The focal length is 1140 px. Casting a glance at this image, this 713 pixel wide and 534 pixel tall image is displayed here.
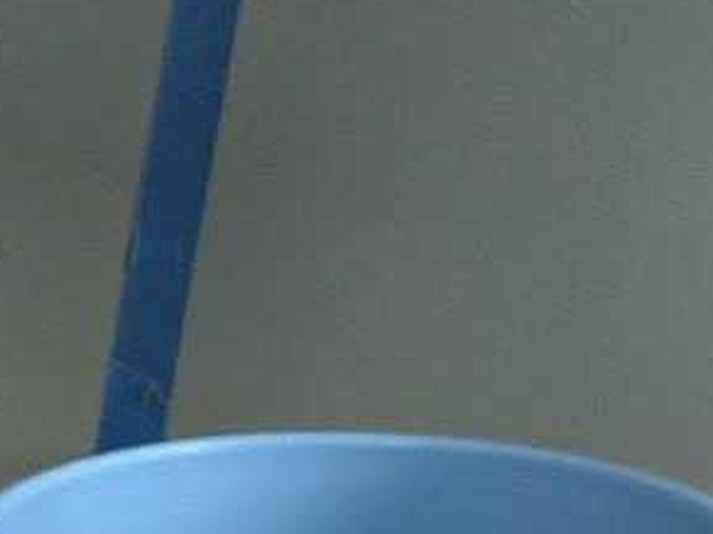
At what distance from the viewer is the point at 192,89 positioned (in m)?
0.170

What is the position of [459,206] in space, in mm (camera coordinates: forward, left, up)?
(180, -16, 9)

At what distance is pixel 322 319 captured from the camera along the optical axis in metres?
0.174

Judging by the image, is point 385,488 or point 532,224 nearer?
point 385,488

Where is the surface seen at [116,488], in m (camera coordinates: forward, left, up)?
(0.153, 0.033, -0.031)

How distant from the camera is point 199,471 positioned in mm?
157

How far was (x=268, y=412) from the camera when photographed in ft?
0.561

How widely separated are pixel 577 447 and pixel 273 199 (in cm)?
6.3

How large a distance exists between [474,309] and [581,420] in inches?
1.00

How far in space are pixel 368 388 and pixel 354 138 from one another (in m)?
0.038

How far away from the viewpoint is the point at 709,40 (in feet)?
0.625

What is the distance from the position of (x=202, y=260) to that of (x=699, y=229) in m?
0.080

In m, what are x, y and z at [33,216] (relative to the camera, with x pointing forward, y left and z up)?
(0.163, 0.047, 0.007)

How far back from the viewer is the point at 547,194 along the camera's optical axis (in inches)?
7.21

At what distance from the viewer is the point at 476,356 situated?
0.590 feet

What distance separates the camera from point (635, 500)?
178mm

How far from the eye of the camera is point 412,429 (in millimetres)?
177

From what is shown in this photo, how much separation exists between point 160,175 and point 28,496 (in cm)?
5.1

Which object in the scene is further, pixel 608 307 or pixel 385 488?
pixel 608 307

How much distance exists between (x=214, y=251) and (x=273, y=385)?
0.022 metres
